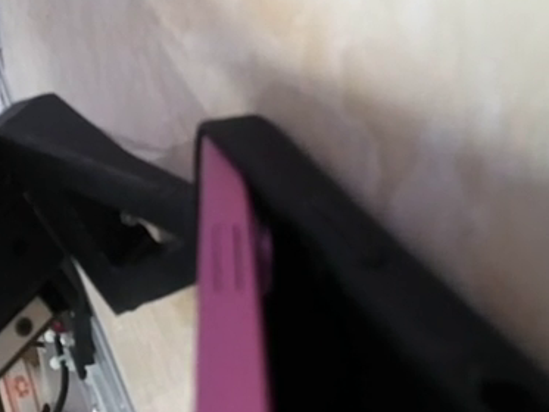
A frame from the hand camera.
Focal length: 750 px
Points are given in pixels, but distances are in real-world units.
The vector from the spot at (128, 280) to the spot at (237, 284) has a length of 12.1 cm.
The segment joining the spot at (526, 409) and the spot at (111, 380) has a length of 35.1 cm.
Comparing how far the spot at (237, 284) and the spot at (81, 258) are from the camera, the nearer is the spot at (237, 284).
The picture puts the spot at (128, 280) at a depth of 20.5 cm.
The spot at (275, 217) has a depth from the camera of 11.3 cm.
From where the picture was taken, the spot at (111, 380) is about 40.0 cm away.
Relative to the camera, the spot at (530, 152) sits at a depth of 8.2 cm.
